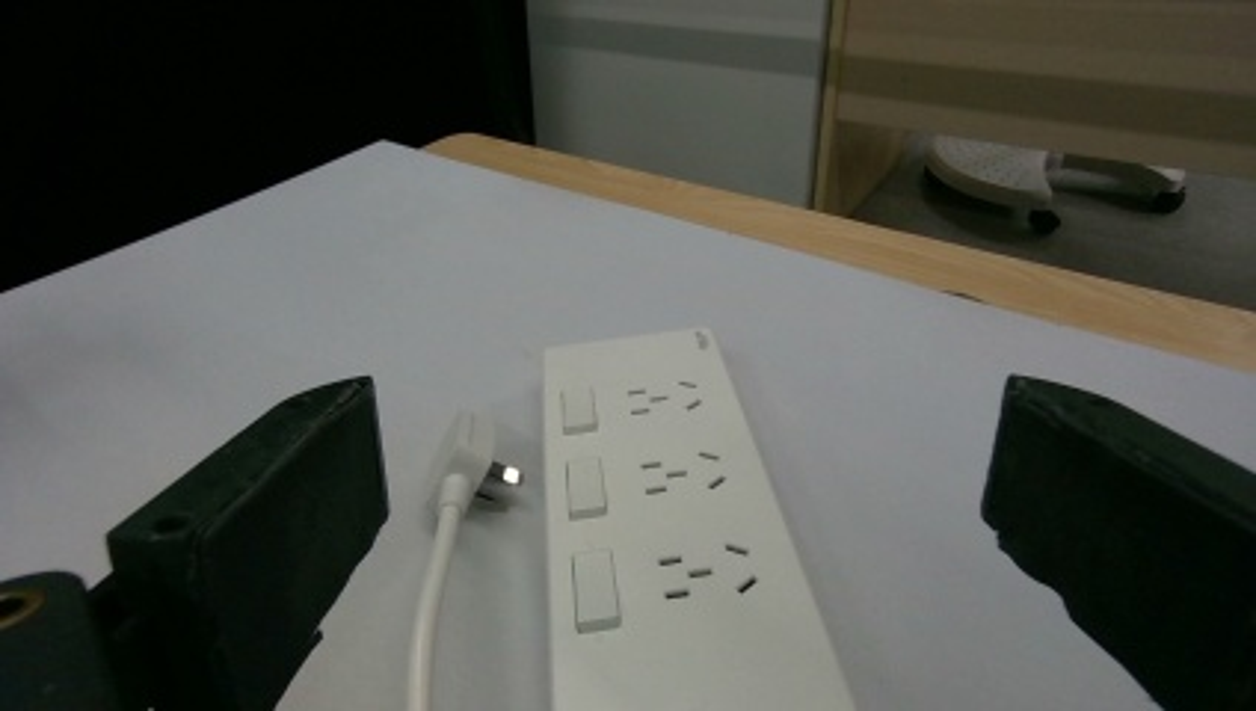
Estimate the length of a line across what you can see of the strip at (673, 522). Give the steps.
Real size ≈ 8.4 cm
Edges: (546, 526), (783, 519)
Size in pixels = √((783 - 546)² + (526 - 519)²) = 237 px
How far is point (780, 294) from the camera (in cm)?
38.2
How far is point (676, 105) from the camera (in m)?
1.58
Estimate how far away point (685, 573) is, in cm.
21.3
